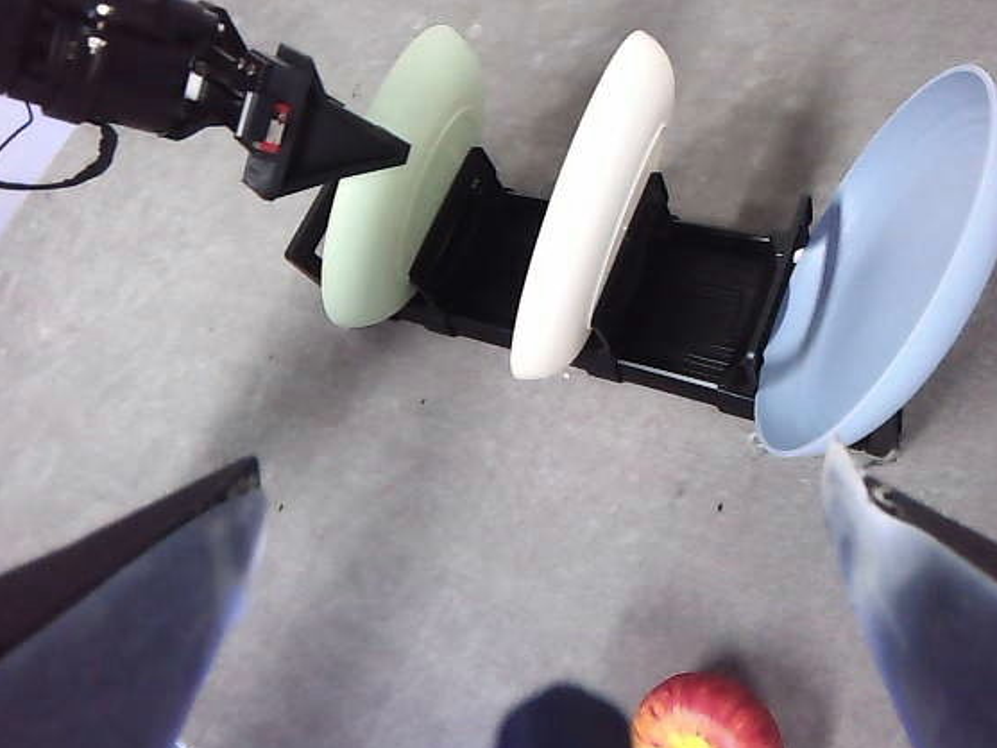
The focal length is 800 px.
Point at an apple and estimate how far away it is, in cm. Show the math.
Location: (709, 716)
Opposite edges: (634, 714), (772, 714)
Size in the image = 772 − 634 = 138 px
Real size ≈ 6.2 cm
Distance from the camera = focal length × real size / size in the image = 800 × 6.2 / 138 = 35.9 cm
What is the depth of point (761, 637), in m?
0.423
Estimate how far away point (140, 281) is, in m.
0.713
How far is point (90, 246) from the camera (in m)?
0.758
